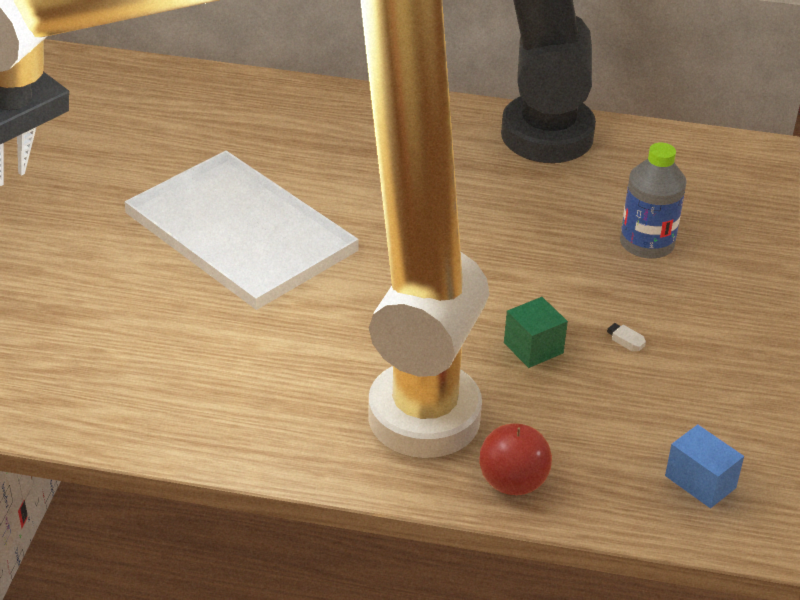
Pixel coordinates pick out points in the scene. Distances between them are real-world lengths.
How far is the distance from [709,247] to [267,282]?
527 mm

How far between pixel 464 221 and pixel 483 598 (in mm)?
893

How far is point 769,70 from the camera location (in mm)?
2145

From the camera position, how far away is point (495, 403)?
1625 millimetres

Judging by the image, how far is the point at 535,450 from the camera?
149.1cm

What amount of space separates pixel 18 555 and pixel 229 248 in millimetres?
985

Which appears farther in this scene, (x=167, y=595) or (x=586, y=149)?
(x=167, y=595)

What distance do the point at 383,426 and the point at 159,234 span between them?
0.426 m

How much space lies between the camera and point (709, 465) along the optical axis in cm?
150.2

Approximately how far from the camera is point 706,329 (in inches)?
67.84

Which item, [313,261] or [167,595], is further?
[167,595]

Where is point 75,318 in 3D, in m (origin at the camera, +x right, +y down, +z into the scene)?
(-0.360, 0.021, 1.708)

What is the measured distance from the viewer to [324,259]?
69.79 inches

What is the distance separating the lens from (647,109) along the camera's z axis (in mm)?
2223

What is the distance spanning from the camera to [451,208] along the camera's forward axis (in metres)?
1.410

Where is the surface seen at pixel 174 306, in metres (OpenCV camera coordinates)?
(-0.253, 0.007, 1.728)

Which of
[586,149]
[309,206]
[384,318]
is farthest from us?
[586,149]
